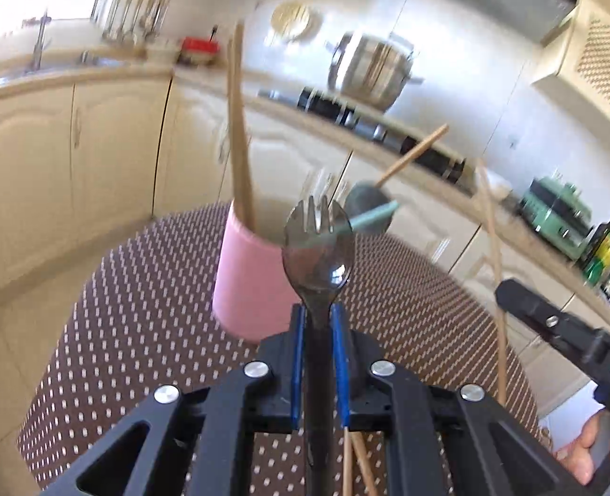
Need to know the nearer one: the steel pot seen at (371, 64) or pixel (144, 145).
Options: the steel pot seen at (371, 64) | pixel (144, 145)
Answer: the steel pot seen at (371, 64)
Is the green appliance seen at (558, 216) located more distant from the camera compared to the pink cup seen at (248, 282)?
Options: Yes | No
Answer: Yes
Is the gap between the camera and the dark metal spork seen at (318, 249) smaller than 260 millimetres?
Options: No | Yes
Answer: Yes
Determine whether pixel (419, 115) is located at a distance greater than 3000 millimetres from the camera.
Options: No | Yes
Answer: No
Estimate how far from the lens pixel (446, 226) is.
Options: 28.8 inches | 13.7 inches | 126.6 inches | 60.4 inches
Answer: 28.8 inches
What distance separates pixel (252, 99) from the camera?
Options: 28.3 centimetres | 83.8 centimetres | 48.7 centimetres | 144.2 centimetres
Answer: 83.8 centimetres
